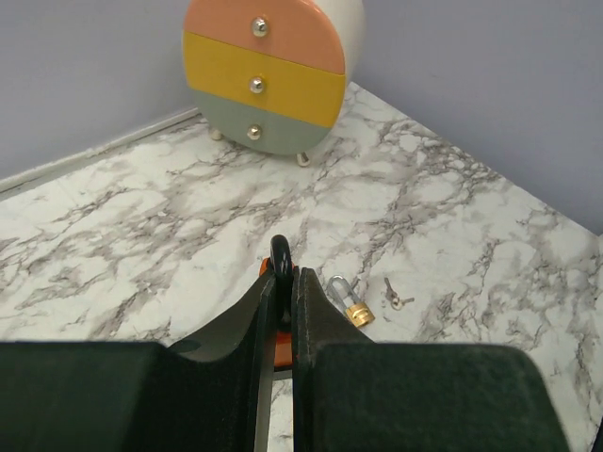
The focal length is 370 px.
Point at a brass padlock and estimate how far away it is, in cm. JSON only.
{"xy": [359, 313], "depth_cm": 44.3}
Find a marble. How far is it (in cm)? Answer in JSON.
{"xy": [137, 245], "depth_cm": 46.9}
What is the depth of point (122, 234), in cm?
47.5
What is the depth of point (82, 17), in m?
0.451
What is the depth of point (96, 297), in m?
0.418
